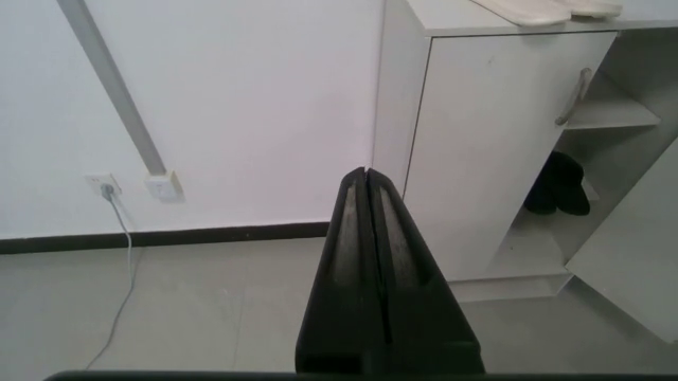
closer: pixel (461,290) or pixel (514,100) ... Pixel (514,100).
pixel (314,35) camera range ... 61.1 cm.
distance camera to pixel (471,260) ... 72.2 cm.
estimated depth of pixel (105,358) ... 77.1 cm.
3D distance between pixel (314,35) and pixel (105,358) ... 82.1 cm.
